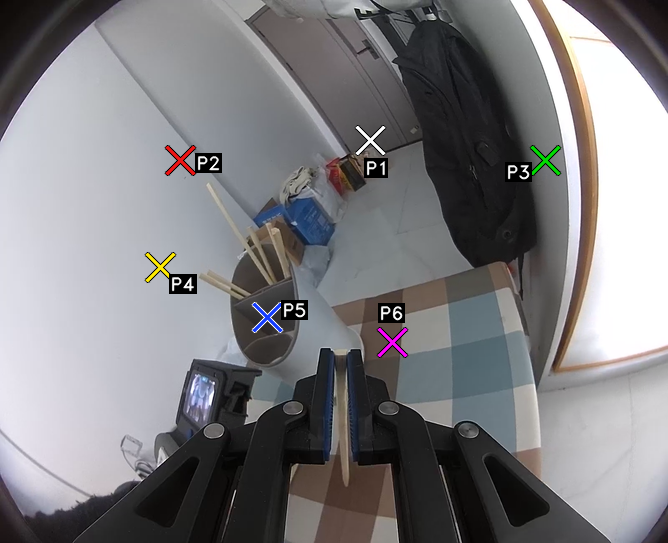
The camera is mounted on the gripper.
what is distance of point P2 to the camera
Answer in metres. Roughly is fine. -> roughly 1.02 meters
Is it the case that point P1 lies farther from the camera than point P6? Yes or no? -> yes
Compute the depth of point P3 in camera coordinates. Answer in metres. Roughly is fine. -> roughly 0.18 meters
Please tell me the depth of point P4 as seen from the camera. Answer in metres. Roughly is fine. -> roughly 0.94 meters
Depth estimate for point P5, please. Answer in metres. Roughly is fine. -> roughly 0.30 meters
